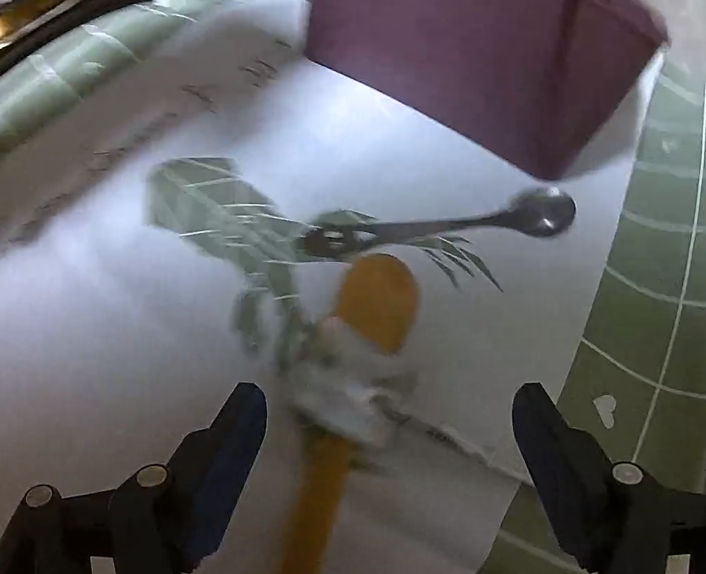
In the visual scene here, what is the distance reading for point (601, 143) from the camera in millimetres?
230

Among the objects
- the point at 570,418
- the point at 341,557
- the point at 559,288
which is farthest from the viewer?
the point at 559,288

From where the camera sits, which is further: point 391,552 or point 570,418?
point 570,418

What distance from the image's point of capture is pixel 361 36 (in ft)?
0.66

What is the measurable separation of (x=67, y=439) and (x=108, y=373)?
0.102 ft

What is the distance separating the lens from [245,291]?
6.31 inches

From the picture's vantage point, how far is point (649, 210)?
0.20 metres

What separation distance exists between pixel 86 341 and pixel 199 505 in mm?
105

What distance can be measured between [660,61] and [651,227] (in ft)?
0.54

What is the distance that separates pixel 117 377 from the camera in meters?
0.14

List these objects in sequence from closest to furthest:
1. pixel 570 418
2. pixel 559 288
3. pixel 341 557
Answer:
pixel 341 557, pixel 570 418, pixel 559 288

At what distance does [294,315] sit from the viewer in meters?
0.16

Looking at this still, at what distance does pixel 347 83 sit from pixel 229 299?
0.15 m

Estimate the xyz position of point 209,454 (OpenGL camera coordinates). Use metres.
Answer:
(-0.030, -0.034, -0.080)

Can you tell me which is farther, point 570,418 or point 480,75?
point 480,75

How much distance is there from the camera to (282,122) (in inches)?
8.10

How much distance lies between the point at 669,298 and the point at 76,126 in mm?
331

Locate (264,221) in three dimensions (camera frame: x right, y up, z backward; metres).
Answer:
(-0.038, 0.027, -0.176)

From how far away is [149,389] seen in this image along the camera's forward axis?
0.14m

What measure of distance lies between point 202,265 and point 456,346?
10.5 centimetres

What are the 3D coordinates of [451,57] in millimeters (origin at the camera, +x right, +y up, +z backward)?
(46, 112, -182)

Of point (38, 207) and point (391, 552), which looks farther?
point (38, 207)

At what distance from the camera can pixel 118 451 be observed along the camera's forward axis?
125 millimetres
